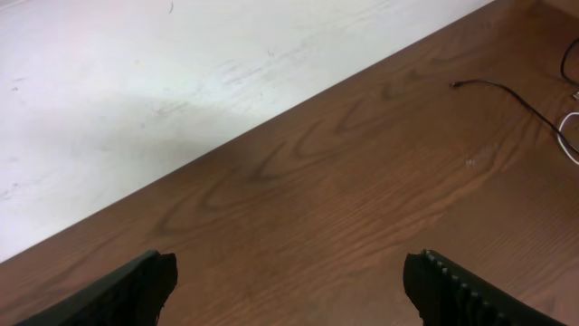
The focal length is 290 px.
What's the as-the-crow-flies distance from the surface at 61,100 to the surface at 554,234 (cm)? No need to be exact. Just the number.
76
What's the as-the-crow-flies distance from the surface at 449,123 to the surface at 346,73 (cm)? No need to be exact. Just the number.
24
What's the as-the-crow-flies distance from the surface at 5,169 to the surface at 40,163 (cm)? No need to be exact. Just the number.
4
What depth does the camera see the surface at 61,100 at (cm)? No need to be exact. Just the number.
37
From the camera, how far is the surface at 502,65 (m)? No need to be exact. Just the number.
0.67
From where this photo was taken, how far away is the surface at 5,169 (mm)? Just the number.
399
